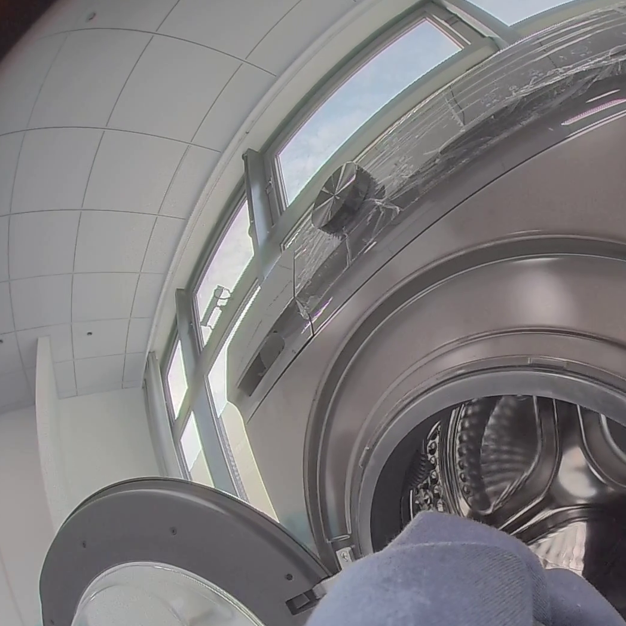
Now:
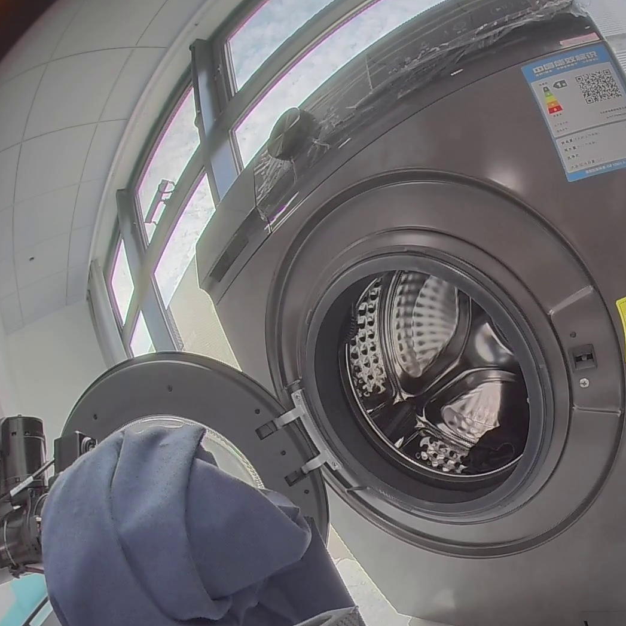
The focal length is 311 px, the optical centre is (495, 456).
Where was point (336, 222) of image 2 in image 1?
[410, 319]
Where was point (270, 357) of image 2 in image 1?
[309, 499]
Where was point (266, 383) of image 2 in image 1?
[303, 535]
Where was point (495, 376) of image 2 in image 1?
[583, 514]
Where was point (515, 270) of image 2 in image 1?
out of view
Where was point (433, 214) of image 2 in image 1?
[576, 305]
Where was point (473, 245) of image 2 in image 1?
out of view
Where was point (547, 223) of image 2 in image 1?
out of view
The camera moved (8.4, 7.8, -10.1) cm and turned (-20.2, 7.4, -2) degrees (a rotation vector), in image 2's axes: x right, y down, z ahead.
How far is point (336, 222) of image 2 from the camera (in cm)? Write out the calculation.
In image 1: (410, 319)
Lens distortion: too large to triangulate
Depth ≈ 24.9 cm
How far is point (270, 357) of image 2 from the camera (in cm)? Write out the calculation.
In image 1: (309, 499)
Lens distortion: too large to triangulate
Depth ≈ 37.6 cm
